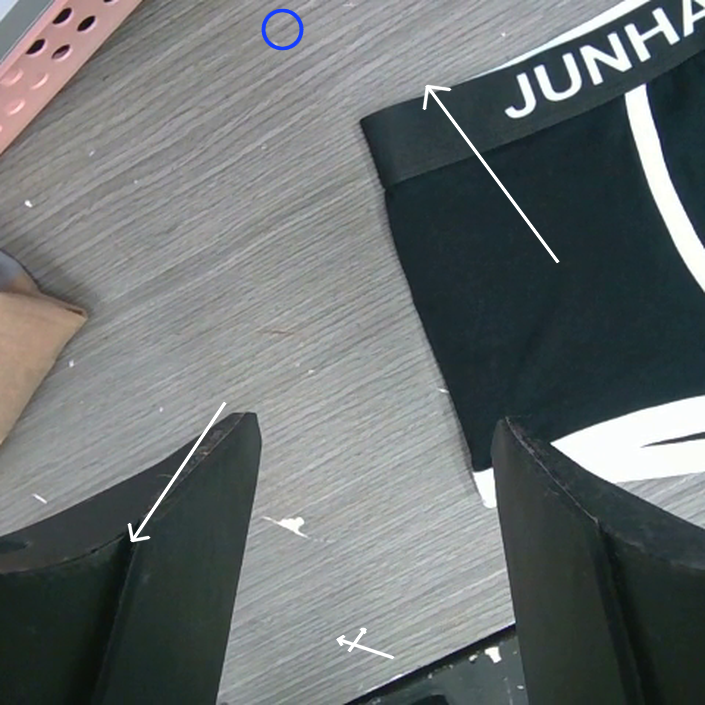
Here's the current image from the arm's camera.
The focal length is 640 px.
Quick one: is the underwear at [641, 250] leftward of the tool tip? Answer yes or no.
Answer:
No.
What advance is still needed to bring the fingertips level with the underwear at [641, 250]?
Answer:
Approx. 13.3 cm.
